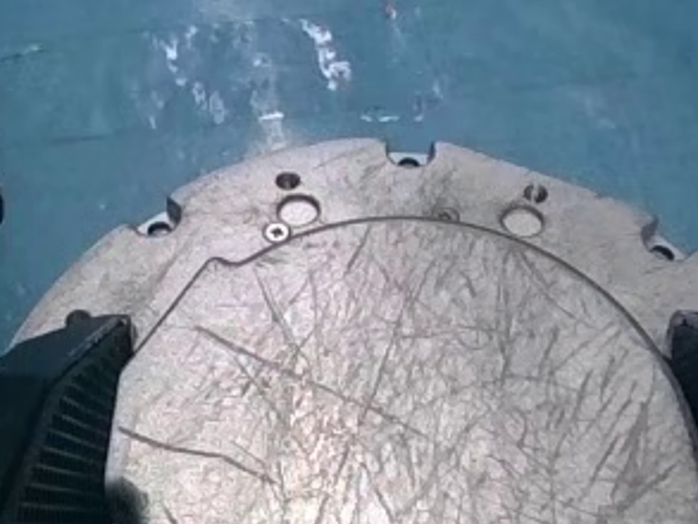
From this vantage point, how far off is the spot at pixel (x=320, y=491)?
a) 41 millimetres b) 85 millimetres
b
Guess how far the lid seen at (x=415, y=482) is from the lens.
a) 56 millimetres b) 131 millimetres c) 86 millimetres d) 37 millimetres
c
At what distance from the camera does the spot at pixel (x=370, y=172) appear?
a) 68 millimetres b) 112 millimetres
b
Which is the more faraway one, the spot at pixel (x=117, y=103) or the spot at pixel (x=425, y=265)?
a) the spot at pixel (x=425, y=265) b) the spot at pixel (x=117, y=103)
b
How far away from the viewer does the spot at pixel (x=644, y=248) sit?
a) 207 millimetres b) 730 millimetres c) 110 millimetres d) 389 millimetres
c
